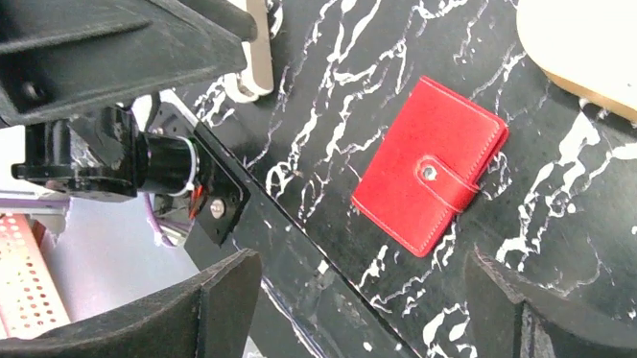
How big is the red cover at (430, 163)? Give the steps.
Actual size ≈ 10.3 cm
Edge pixels: (390, 235), (467, 100)
Size in the image = √((467 - 390)² + (235 - 100)²) = 155 px
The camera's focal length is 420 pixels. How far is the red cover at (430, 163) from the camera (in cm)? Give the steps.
Distance = focal length · actual size / size in the image = 420 · 10.3 / 155 = 27.9 cm
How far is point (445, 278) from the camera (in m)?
0.290
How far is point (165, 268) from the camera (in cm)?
48.8
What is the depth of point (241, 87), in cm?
38.5
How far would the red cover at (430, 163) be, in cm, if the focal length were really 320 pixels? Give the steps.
Distance = focal length · actual size / size in the image = 320 · 10.3 / 155 = 21.3 cm
